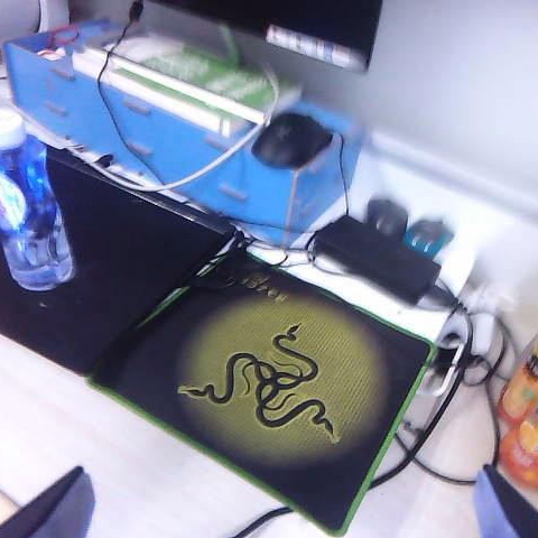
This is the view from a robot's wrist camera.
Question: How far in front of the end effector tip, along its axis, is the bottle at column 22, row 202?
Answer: Roughly 342 mm.

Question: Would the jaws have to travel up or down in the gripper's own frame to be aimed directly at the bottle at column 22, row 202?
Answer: Down.

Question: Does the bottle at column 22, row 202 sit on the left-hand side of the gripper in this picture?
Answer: yes

